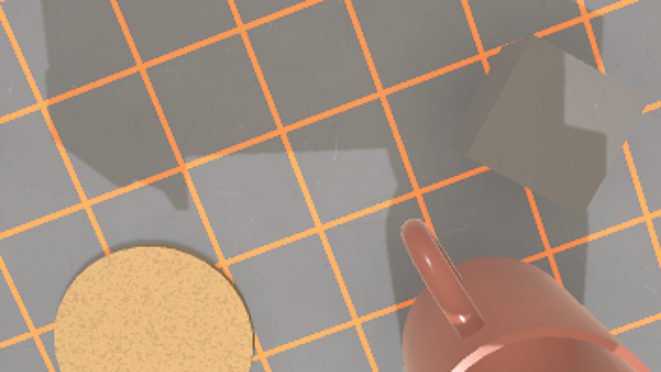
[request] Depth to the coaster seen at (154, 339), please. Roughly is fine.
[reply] About 27 centimeters.
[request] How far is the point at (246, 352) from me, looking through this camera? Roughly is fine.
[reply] About 27 centimeters.
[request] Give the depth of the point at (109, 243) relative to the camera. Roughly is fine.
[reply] About 27 centimeters.
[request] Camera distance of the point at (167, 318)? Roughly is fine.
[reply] About 27 centimeters.
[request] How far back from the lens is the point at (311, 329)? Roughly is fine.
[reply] About 27 centimeters.
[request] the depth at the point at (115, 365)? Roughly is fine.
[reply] About 27 centimeters.
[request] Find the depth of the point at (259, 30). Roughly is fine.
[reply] About 25 centimeters.
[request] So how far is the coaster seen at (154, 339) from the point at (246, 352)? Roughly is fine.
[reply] About 4 centimeters.
